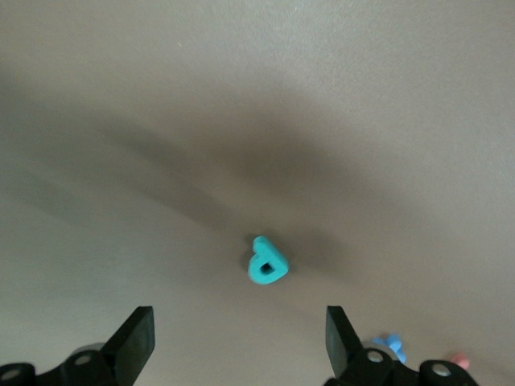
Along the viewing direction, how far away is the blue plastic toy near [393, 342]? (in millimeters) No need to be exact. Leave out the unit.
243
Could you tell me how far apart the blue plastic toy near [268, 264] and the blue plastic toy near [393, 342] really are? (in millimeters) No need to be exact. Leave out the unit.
122
